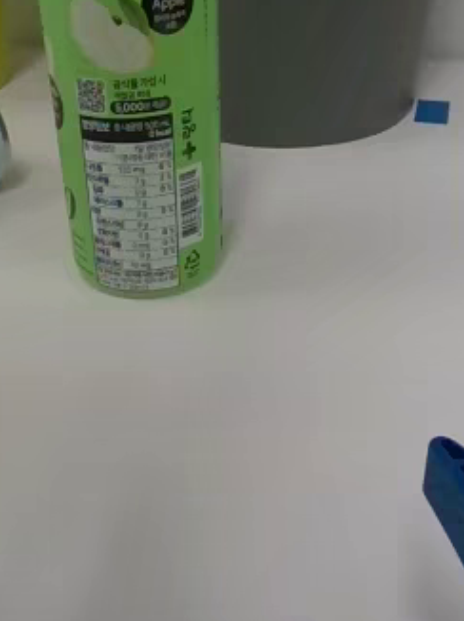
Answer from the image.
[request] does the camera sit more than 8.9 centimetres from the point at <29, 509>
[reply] Yes.
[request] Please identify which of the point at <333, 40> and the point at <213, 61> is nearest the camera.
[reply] The point at <213, 61> is closer to the camera.
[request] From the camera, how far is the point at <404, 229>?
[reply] I'd say 34.3 centimetres.
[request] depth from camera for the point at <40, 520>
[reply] Maybe 21.3 centimetres.
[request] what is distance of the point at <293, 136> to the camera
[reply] Approximately 41.2 centimetres.
